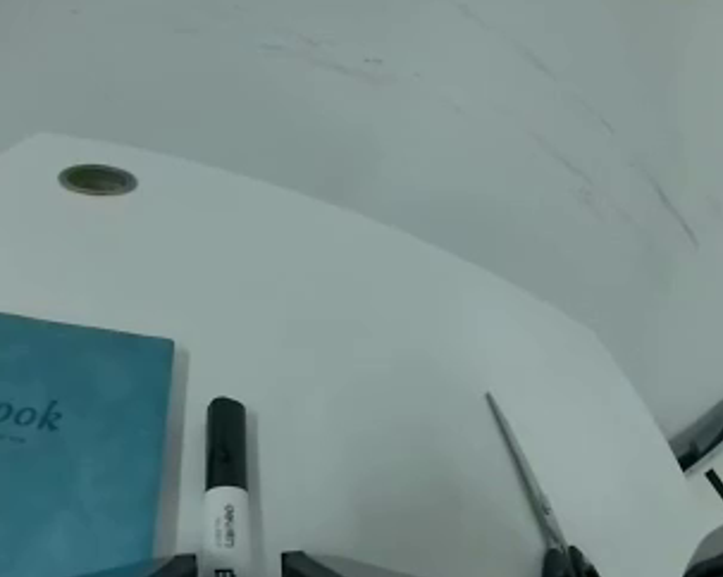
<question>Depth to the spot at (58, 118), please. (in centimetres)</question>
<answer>approx. 43.5cm</answer>
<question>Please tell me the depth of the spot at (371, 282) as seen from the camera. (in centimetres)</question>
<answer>approx. 32.1cm</answer>
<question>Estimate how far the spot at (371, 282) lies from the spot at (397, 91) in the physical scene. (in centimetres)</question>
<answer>approx. 39.8cm</answer>
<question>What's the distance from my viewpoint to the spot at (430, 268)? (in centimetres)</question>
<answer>approx. 42.9cm</answer>
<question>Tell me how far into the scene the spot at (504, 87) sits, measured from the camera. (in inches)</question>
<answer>approx. 23.9in</answer>
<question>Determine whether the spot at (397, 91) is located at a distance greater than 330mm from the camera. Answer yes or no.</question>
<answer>yes</answer>
